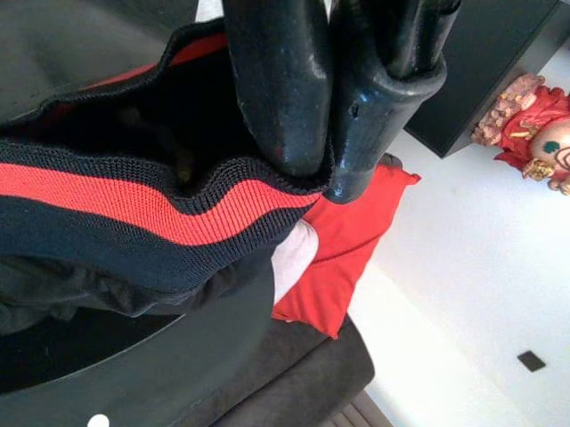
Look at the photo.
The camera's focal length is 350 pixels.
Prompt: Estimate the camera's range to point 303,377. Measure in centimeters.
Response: 98.3 cm from the camera.

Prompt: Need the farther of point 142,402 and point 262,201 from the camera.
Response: Point 142,402 is the more distant one.

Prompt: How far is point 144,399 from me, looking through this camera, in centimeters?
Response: Its depth is about 33.4 cm.

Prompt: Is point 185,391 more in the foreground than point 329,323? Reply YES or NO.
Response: YES.

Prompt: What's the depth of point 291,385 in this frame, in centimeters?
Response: Looks like 95.7 cm.

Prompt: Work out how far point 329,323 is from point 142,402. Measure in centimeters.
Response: Close to 57.0 cm.

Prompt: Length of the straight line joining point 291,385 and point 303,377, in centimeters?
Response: Best guess: 4.2 cm.

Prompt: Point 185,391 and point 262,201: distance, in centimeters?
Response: ~35.4 cm

